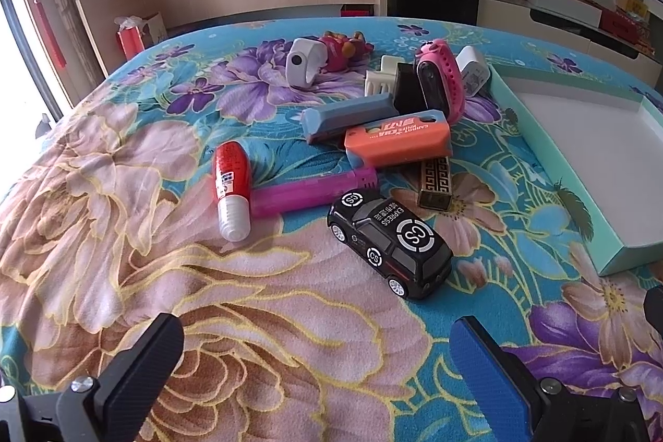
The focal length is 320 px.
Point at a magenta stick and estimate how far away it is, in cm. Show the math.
Position in the image: (277, 199)
Opposite edges: (250, 204), (377, 180)
Apparent size = √((377 - 250)² + (204 - 180)²) = 129 px
Actual size ≈ 8.0 cm
Distance = focal length × actual size / apparent size = 320 × 8.0 / 129 = 19.8 cm
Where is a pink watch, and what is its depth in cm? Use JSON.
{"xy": [437, 70], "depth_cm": 19.3}
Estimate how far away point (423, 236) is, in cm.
14.6
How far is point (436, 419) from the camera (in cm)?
11.6
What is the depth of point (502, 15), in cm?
100.7
